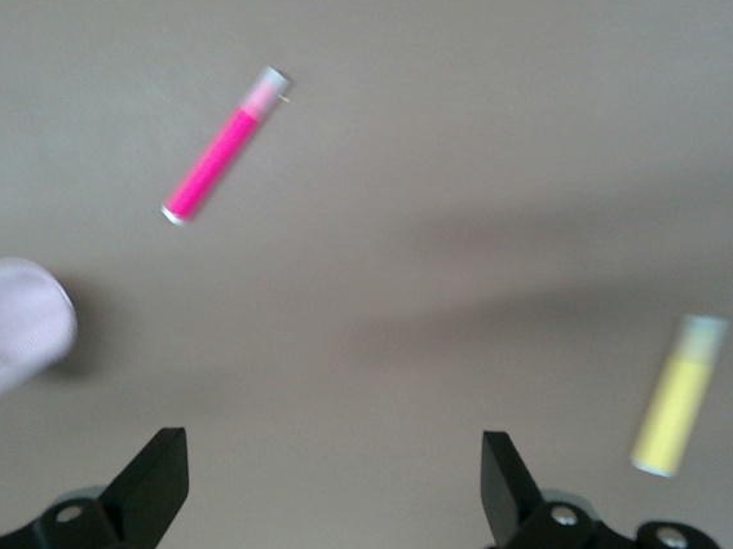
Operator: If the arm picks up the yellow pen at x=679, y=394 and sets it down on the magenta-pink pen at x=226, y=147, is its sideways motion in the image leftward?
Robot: yes
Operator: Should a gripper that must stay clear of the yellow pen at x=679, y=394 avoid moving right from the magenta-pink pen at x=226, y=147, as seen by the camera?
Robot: yes
